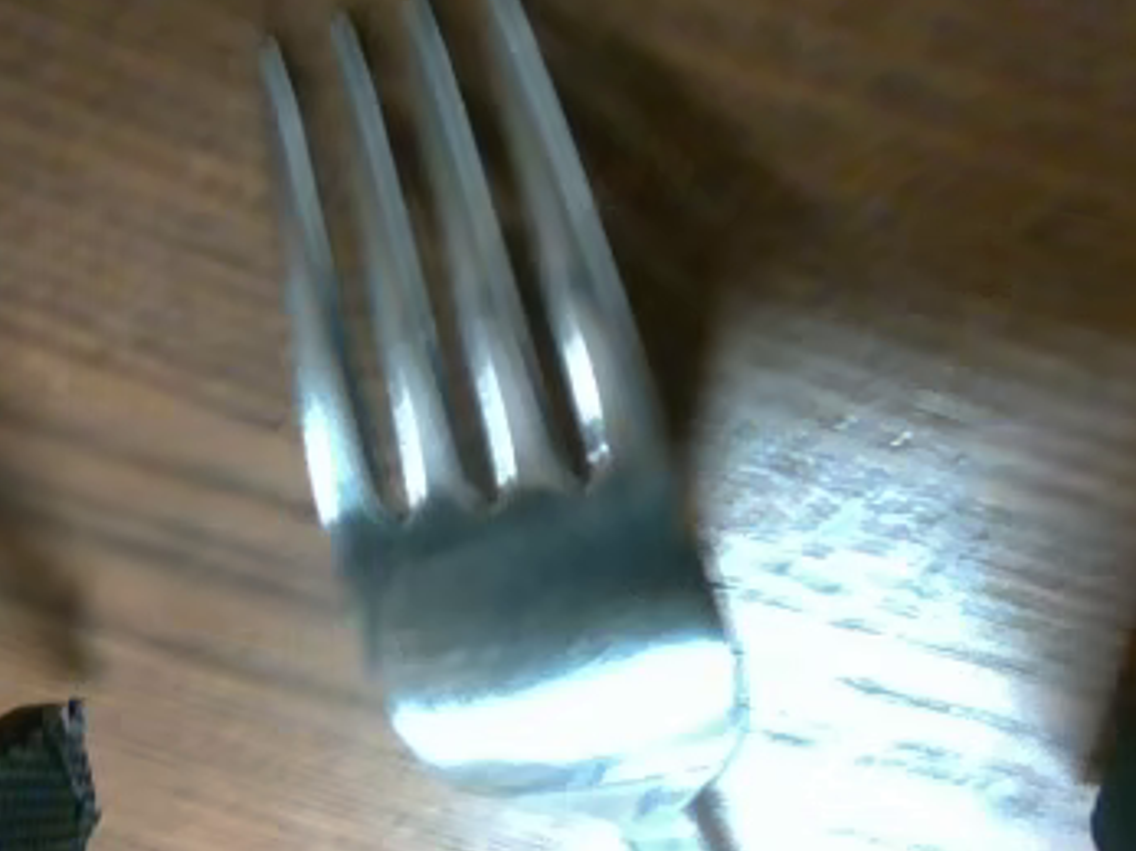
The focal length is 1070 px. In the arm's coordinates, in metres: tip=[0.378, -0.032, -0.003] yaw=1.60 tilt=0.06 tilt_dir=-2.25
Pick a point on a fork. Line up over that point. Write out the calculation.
Fork: at (538, 610)
Spot straight below the gripper: (584, 713)
Error right in the picture ≈ -0.003 m
Error up in the picture ≈ 0.018 m
Picture right, in the arm's axes = (cos(yaw), sin(yaw)) = (cos(1.60), sin(1.60)) = (-0.029, 1.000)
Picture up, in the arm's axes = (-sin(yaw), cos(yaw)) = (-1.000, -0.029)
Move = error right × picture right + error up × picture up = -0.003 × (-0.029, 1.000) + 0.018 × (-1.000, -0.029) = (-0.018, -0.004) m
Goal = tip + move = (0.378, -0.032) + (-0.018, -0.004) = (0.360, -0.036) m
Distance to move = √((-0.018)² + (-0.004)²) = 0.018 m
Lined up to begin with (within 0.02 m)? 0.018 < 0.02, so yes
